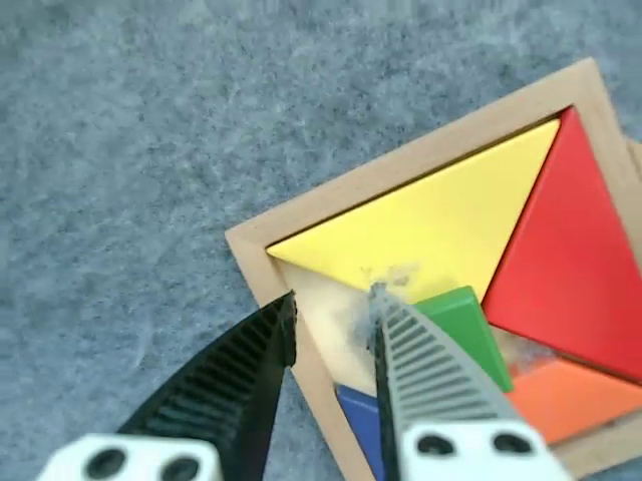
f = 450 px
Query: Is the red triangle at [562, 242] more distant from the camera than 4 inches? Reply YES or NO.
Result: YES
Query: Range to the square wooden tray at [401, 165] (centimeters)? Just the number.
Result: 13.6
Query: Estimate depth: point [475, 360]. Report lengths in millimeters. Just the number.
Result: 127
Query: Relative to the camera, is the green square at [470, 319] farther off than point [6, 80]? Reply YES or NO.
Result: NO
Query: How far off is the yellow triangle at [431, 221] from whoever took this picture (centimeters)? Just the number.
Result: 13.7
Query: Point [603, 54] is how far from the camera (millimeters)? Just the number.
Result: 135
